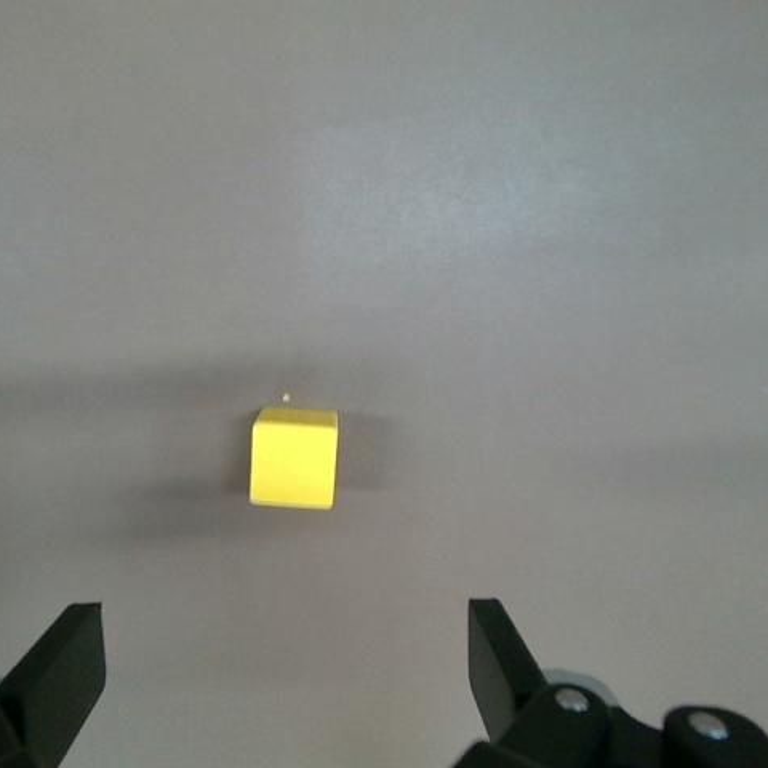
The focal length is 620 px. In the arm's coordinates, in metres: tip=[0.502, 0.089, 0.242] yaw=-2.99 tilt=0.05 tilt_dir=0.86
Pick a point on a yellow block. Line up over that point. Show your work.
Yellow block: at (293, 439)
Where the gripper would land: (317, 442)
Offset right in the image: about -0.014 m
Offset up in the image: about 0.002 m
Image right, in the arm's axes = (cos(yaw), sin(yaw)) = (cos(-2.99), sin(-2.99)) = (-0.989, -0.151)
Image up, in the arm's axes = (-sin(yaw), cos(yaw)) = (0.151, -0.989)
Move = offset right * image right + offset up * image up = -0.014 * (-0.989, -0.151) + 0.002 * (0.151, -0.989) = (0.014, 0.000) m
New position = tip + move = (0.502, 0.089) + (0.014, 0.000) = (0.516, 0.089) m
Distance to move = sqrt(0.014^2 + 0.000^2) = 0.014 m
Lined up before the move (within 0.02 m)? 0.014 < 0.02, so yes
